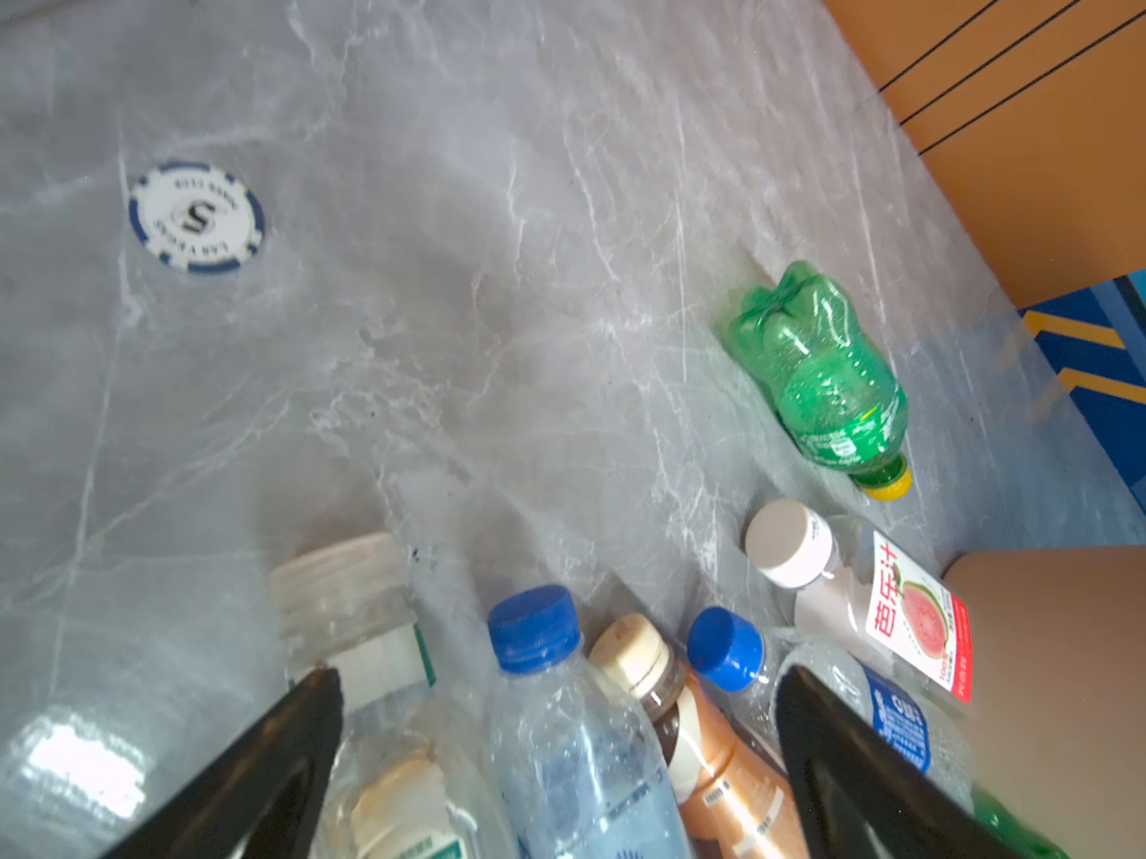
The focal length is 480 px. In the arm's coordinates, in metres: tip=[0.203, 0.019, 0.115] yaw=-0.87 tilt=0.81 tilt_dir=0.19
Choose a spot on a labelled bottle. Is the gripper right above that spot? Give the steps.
Labelled bottle: at (733, 794)
Spot straight below the gripper: (427, 620)
Gap right in the picture ≈ 0.110 m
Gap up in the picture ≈ -0.062 m
Picture right, in the arm's axes = (cos(yaw), sin(yaw)) = (cos(-0.87), sin(-0.87)) = (0.645, -0.764)
Picture up, in the arm's axes = (-sin(yaw), cos(yaw)) = (0.764, 0.645)
Move = gap right * picture right + gap up * picture up = 0.110 * (0.645, -0.764) + (-0.062) * (0.764, 0.645) = (0.024, -0.124) m
New position = tip + move = (0.203, 0.019) + (0.024, -0.124) = (0.227, -0.105) m
Length of the move = sqrt(0.024^2 + (-0.124)^2) = 0.126 m
Lined up (within 0.02 m)? 0.126 >= 0.02, so no
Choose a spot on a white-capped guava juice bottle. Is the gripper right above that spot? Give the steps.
White-capped guava juice bottle: at (857, 595)
Spot straight below the gripper: (427, 620)
Gap right in the picture ≈ 0.202 m
Gap up in the picture ≈ 0.001 m
Picture right, in the arm's axes = (cos(yaw), sin(yaw)) = (cos(-0.87), sin(-0.87)) = (0.645, -0.764)
Picture up, in the arm's axes = (-sin(yaw), cos(yaw)) = (0.764, 0.645)
Move = gap right * picture right + gap up * picture up = 0.202 * (0.645, -0.764) + 0.001 * (0.764, 0.645) = (0.131, -0.154) m
New position = tip + move = (0.203, 0.019) + (0.131, -0.154) = (0.334, -0.135) m
Length of the move = sqrt(0.131^2 + (-0.154)^2) = 0.202 m
Lined up (within 0.02 m)? 0.202 >= 0.02, so no
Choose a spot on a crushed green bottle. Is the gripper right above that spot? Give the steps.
Crushed green bottle: at (795, 338)
Spot straight below the gripper: (427, 620)
Gap right in the picture ≈ 0.167 m
Gap up in the picture ≈ 0.121 m
Picture right, in the arm's axes = (cos(yaw), sin(yaw)) = (cos(-0.87), sin(-0.87)) = (0.645, -0.764)
Picture up, in the arm's axes = (-sin(yaw), cos(yaw)) = (0.764, 0.645)
Move = gap right * picture right + gap up * picture up = 0.167 * (0.645, -0.764) + 0.121 * (0.764, 0.645) = (0.200, -0.050) m
New position = tip + move = (0.203, 0.019) + (0.200, -0.050) = (0.403, -0.031) m
Length of the move = sqrt(0.200^2 + (-0.050)^2) = 0.206 m
Lined up (within 0.02 m)? 0.206 >= 0.02, so no
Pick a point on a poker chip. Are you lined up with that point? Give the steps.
Poker chip: at (198, 222)
Spot straight below the gripper: (427, 620)
Gap right in the picture ≈ -0.090 m
Gap up in the picture ≈ 0.135 m
Picture right, in the arm's axes = (cos(yaw), sin(yaw)) = (cos(-0.87), sin(-0.87)) = (0.645, -0.764)
Picture up, in the arm's axes = (-sin(yaw), cos(yaw)) = (0.764, 0.645)
Move = gap right * picture right + gap up * picture up = -0.090 * (0.645, -0.764) + 0.135 * (0.764, 0.645) = (0.045, 0.156) m
New position = tip + move = (0.203, 0.019) + (0.045, 0.156) = (0.248, 0.175) m
Length of the move = sqrt(0.045^2 + 0.156^2) = 0.162 m
Lined up (within 0.02 m)? 0.162 >= 0.02, so no
